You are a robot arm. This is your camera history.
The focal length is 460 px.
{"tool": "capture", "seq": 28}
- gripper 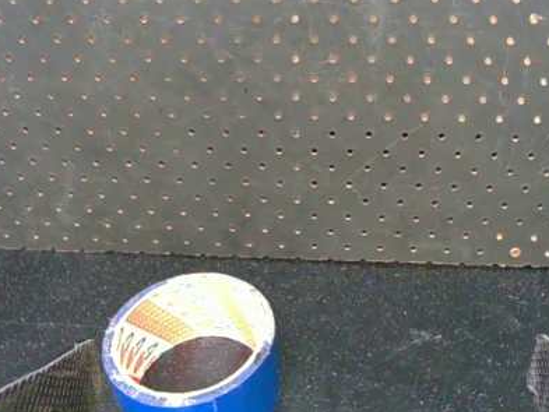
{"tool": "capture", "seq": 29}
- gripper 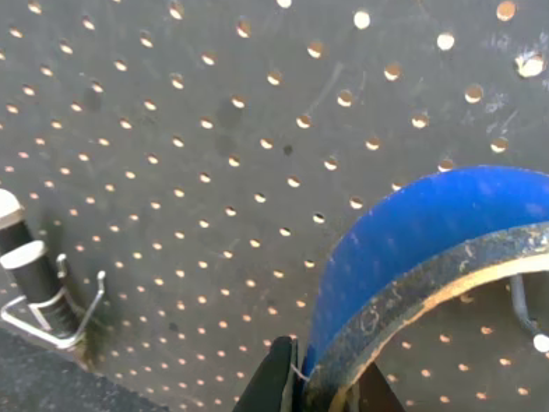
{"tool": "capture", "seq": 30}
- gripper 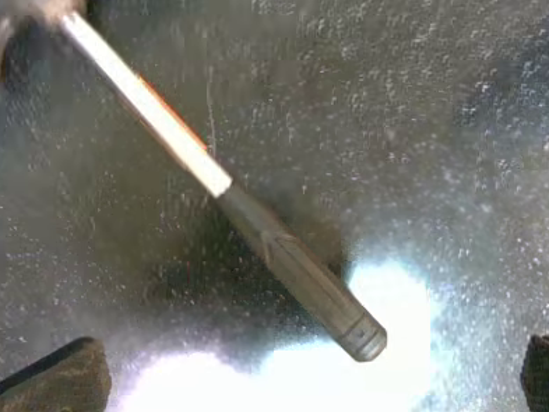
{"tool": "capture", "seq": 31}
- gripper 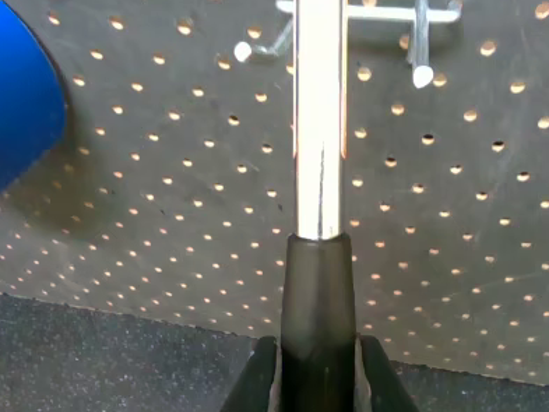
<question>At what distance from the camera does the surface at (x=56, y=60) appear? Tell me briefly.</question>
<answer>It's about 19.3 centimetres away.</answer>
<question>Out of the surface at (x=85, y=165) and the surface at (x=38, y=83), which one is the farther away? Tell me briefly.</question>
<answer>The surface at (x=85, y=165), it's more distant.</answer>
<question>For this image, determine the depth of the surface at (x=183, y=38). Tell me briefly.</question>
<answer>Its depth is about 16.9 centimetres.</answer>
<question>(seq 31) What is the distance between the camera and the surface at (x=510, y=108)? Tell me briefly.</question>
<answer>Around 15.2 centimetres.</answer>
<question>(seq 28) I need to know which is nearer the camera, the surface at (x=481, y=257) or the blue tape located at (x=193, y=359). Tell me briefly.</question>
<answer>Looks like the blue tape located at (x=193, y=359).</answer>
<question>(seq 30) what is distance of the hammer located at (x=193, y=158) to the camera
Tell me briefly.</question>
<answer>It's about 17.1 centimetres away.</answer>
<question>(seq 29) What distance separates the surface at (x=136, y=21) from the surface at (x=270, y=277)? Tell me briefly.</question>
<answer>12.3 centimetres or so.</answer>
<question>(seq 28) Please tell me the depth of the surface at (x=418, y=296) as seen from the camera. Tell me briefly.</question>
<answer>It's roughly 32.3 centimetres from the lens.</answer>
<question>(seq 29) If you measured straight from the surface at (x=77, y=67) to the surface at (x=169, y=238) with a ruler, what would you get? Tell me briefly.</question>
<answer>Roughly 8.7 centimetres.</answer>
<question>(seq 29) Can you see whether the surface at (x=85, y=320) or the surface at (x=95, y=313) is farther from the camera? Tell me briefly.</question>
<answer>The surface at (x=95, y=313) is more distant.</answer>
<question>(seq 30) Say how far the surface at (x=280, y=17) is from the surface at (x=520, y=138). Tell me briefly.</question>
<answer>Roughly 10.9 centimetres in a straight line.</answer>
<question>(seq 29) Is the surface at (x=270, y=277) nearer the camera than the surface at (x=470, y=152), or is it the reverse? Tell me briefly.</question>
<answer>The closer one is the surface at (x=470, y=152).</answer>
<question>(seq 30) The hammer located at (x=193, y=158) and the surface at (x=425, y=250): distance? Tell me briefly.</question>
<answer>roughly 9.6 centimetres</answer>
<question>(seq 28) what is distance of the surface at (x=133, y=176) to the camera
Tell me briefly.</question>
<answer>Somewhere near 36.6 centimetres.</answer>
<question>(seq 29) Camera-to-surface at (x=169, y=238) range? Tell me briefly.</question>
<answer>I'd say 23.4 centimetres.</answer>
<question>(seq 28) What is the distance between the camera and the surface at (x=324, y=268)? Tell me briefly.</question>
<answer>It's roughly 35.8 centimetres from the lens.</answer>
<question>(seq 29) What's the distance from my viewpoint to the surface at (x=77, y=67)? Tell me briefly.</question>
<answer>19.9 centimetres.</answer>
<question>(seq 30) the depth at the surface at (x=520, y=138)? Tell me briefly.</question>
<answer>Somewhere near 18.0 centimetres.</answer>
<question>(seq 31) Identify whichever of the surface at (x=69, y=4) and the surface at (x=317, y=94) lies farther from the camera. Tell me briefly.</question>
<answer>It would be the surface at (x=69, y=4).</answer>
